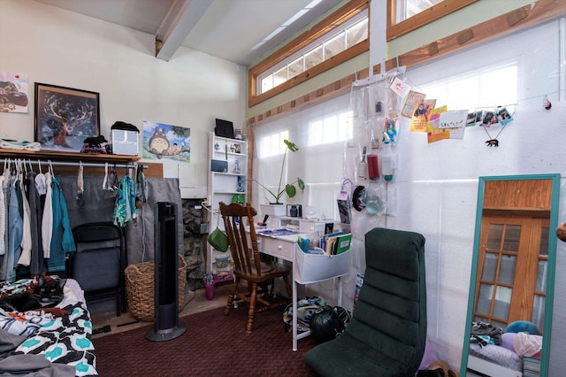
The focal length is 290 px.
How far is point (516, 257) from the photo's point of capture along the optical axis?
60.5 inches

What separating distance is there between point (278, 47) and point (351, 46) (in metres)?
1.25

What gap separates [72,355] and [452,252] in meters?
2.15

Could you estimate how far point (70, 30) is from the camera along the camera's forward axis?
119 inches

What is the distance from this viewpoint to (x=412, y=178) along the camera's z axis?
216 cm

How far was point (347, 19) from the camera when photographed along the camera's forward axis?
9.07 ft

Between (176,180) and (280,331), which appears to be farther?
(176,180)

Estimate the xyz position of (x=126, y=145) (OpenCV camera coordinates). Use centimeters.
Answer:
(-157, -43, 295)

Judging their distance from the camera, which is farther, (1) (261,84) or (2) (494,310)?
(1) (261,84)

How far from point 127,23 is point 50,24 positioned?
703 millimetres

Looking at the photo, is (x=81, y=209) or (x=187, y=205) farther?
(x=187, y=205)

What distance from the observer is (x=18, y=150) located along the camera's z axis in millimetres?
2461

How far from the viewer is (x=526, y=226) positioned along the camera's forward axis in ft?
4.99

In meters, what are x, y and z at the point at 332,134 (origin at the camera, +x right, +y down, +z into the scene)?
(0.49, -0.53, 2.87)

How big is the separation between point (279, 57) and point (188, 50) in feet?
3.89

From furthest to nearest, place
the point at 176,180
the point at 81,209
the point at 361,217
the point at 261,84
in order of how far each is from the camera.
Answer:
the point at 261,84, the point at 176,180, the point at 81,209, the point at 361,217

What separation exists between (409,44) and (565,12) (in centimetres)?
88

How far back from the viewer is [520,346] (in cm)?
145

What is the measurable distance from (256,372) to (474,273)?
1.48 meters

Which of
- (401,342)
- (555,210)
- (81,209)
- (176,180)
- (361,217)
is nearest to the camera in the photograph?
(555,210)

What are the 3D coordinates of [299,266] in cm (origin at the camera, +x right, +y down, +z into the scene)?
(12, 60, 223)

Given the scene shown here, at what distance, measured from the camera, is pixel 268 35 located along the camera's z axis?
11.3 ft

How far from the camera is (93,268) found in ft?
9.39
